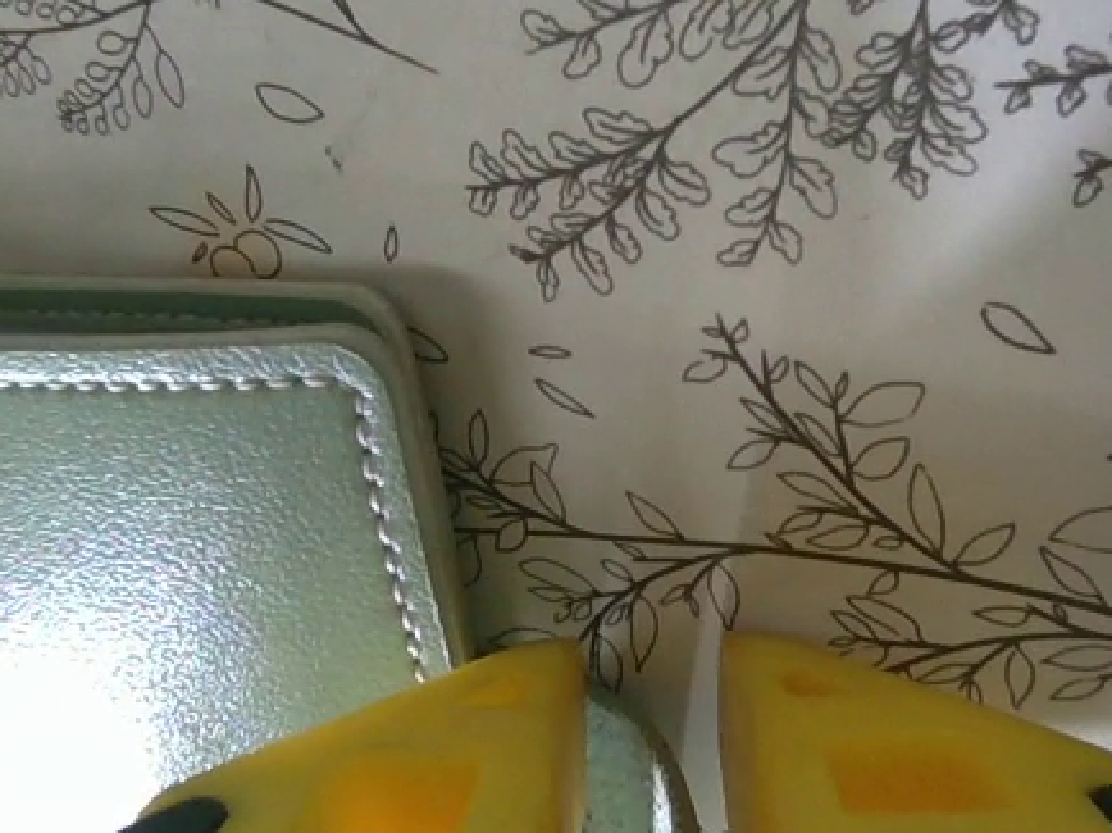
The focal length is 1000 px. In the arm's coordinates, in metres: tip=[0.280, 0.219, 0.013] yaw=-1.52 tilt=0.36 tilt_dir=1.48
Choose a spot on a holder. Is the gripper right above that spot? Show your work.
Holder: at (121, 508)
Where the gripper would land: (662, 663)
Gap right in the image ≈ -0.050 m
Gap up in the image ≈ 0.015 m
Image right, in the arm's axes = (cos(yaw), sin(yaw)) = (cos(-1.52), sin(-1.52)) = (0.051, -0.999)
Image up, in the arm's axes = (-sin(yaw), cos(yaw)) = (0.999, 0.051)
Move = gap right * image right + gap up * image up = -0.050 * (0.051, -0.999) + 0.015 * (0.999, 0.051) = (0.012, 0.051) m
Target = tip + move = (0.280, 0.219) + (0.012, 0.051) = (0.292, 0.270) m
Length of the move = sqrt(0.012^2 + 0.051^2) = 0.052 m
Lined up (within 0.02 m)? 0.052 >= 0.02, so no
